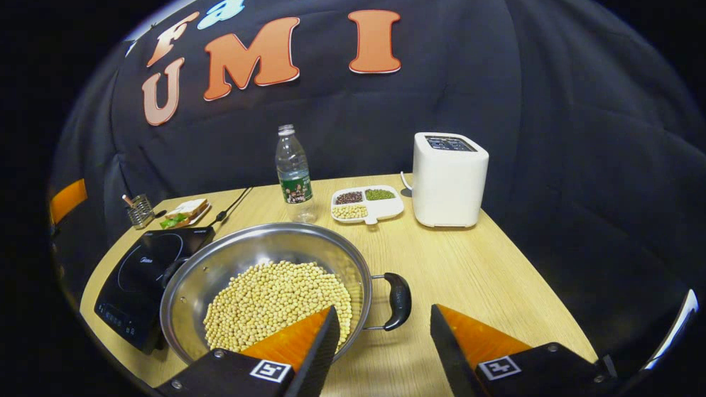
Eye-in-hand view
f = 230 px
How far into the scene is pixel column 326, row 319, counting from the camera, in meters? 0.126 m
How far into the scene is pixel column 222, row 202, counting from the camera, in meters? 0.636 m
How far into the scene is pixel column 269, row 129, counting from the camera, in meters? 0.701 m
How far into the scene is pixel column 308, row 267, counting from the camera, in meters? 0.321 m
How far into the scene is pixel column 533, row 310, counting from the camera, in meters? 0.193 m
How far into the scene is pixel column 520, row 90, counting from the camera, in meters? 0.591 m
